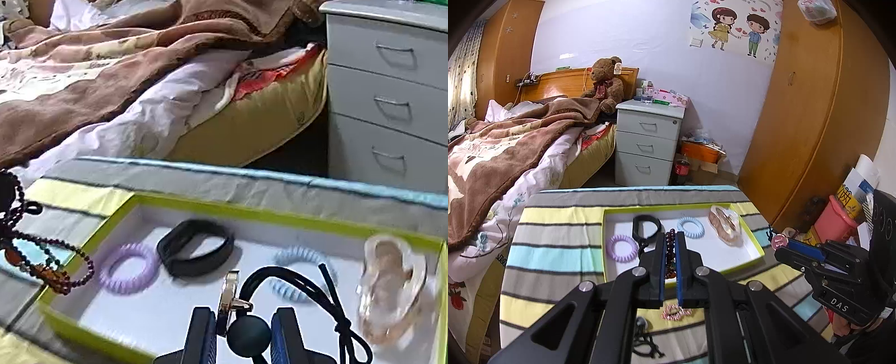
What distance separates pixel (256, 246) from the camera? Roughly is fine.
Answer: approx. 349 millimeters
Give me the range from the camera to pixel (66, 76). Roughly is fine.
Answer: approx. 1162 millimeters
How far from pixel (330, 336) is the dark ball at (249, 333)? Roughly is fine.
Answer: approx. 176 millimeters
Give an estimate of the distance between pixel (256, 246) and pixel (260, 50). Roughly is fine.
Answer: approx. 864 millimeters
